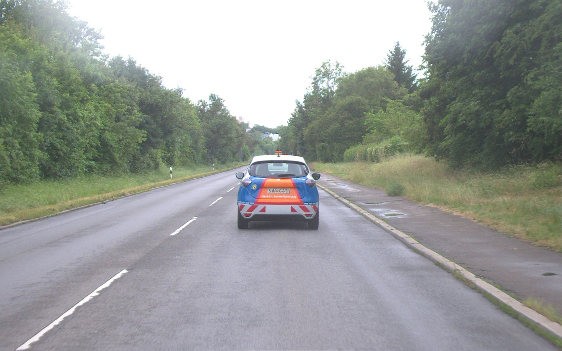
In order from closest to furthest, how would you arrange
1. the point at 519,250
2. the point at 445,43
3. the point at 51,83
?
the point at 519,250
the point at 445,43
the point at 51,83

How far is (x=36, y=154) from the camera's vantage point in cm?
4544

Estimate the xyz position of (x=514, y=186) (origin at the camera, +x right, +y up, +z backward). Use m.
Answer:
(6.38, -0.40, -27.17)

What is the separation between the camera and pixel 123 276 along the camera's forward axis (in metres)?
12.5

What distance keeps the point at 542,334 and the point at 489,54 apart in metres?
26.1

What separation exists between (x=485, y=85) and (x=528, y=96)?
325 centimetres

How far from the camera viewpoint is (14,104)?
144ft

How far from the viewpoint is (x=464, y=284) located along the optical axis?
12.0 meters

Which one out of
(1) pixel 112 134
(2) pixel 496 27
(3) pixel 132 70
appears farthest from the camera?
(3) pixel 132 70

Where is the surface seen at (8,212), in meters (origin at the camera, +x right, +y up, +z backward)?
(-7.70, -1.15, -28.58)

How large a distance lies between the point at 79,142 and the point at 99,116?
2339mm

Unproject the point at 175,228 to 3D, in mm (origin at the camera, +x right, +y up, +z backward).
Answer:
(-2150, -1170, -20719)

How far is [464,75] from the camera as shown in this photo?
35.6 m

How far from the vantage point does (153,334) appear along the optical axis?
8.50 metres

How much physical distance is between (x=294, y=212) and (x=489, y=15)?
57.2ft

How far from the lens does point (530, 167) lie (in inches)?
1266

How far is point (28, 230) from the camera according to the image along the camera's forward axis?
22.4 meters

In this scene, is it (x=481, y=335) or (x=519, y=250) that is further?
(x=519, y=250)

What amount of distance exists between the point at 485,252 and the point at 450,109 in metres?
28.2

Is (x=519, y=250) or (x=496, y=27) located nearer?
(x=519, y=250)

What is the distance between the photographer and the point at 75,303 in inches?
404

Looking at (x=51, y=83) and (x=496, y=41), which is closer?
(x=496, y=41)

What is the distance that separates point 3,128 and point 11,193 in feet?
12.1
